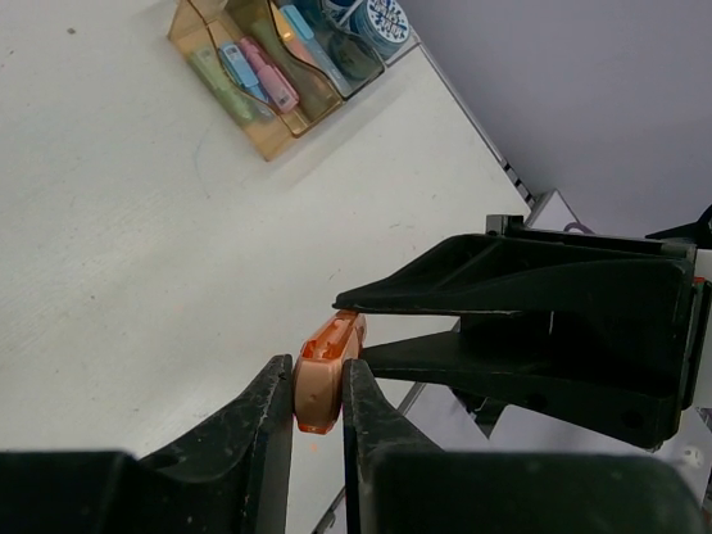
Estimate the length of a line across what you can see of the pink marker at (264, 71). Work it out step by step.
Real size ≈ 8.6 cm
Edge pixels: (241, 40), (293, 109)
Size in the image = sqrt((293 - 241)^2 + (109 - 40)^2) = 86 px
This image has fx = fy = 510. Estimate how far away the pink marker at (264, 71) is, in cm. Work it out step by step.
Distance = focal length * real size / size in the image = 510 * 8.6 / 86 = 51.0 cm
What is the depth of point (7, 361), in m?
0.37
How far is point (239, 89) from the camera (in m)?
0.50
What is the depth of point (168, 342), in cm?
44.0
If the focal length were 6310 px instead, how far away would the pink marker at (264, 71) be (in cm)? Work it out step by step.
Distance = focal length * real size / size in the image = 6310 * 8.6 / 86 = 631.0 cm
